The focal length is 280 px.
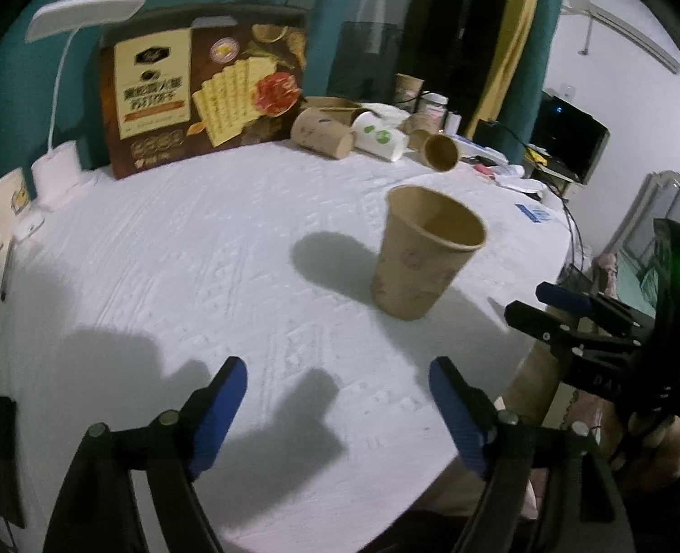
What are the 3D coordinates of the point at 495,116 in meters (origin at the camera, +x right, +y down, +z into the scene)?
(0.650, -0.672, 0.892)

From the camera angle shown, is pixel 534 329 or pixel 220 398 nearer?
pixel 220 398

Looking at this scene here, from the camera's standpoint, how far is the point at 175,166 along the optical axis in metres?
0.35

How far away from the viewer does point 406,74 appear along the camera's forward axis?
1.02m

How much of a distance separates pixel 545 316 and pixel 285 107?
0.48 metres

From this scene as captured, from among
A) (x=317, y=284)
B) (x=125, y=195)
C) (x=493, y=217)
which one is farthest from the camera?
(x=493, y=217)

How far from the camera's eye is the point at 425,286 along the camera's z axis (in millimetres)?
184

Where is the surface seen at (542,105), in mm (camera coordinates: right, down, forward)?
(1208, -1033, 1100)

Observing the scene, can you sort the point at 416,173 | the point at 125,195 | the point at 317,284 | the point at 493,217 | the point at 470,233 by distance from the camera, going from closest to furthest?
1. the point at 470,233
2. the point at 317,284
3. the point at 125,195
4. the point at 493,217
5. the point at 416,173

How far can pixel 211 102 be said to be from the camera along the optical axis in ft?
1.09

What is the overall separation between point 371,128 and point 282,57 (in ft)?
0.65

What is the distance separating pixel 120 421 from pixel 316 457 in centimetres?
12.6

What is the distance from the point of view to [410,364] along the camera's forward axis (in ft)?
0.62

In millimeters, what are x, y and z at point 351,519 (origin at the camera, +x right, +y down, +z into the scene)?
(7, 132, 109)

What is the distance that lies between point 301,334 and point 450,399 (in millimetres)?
124

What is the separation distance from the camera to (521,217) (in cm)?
40.8

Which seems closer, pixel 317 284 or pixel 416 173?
pixel 317 284

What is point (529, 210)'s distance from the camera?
440 millimetres

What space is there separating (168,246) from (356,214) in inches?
8.02

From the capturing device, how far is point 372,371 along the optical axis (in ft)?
0.59

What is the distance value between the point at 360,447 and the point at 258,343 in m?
0.10

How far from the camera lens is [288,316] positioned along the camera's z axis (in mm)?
200

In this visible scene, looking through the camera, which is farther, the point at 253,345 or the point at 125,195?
the point at 125,195
